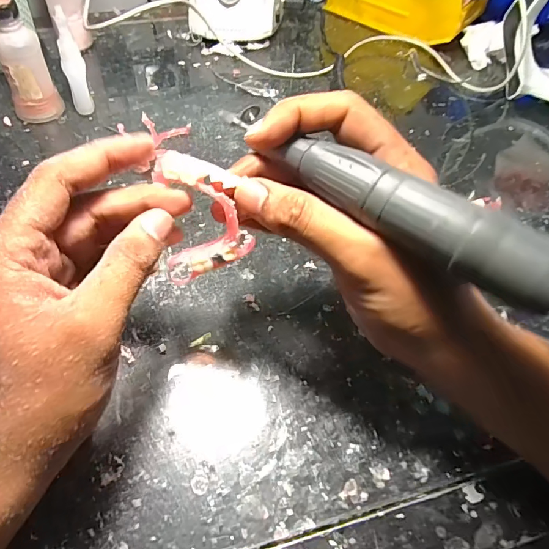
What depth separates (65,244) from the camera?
0.609 feet

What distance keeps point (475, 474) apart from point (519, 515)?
26mm

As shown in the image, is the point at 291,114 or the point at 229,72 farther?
the point at 229,72

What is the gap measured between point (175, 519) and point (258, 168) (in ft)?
0.60

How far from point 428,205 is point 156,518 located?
7.66 inches

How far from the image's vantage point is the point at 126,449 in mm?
222

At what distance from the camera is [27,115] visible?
0.37 metres

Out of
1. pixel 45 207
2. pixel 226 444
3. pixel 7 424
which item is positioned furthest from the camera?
pixel 226 444

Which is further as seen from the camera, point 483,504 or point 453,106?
point 453,106

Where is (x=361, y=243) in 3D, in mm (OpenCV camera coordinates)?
(36, -13, 180)

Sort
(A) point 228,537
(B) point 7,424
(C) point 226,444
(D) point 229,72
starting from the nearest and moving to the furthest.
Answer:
(B) point 7,424, (A) point 228,537, (C) point 226,444, (D) point 229,72

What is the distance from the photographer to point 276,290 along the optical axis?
0.29m

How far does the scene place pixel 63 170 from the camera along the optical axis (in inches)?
6.65

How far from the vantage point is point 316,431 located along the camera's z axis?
0.792 feet

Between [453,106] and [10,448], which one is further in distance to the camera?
[453,106]

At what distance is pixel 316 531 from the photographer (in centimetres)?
21.8

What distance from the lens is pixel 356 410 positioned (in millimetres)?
251

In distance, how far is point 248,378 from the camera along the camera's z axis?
0.841ft

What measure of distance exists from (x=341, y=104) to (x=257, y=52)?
0.35m

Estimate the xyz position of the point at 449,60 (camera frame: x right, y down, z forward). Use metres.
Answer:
(0.199, -0.247, 0.500)

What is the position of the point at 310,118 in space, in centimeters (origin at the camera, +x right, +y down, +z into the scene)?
(1.5, -6.9, 18.7)

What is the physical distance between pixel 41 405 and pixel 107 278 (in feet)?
0.17

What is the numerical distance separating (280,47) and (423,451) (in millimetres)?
451
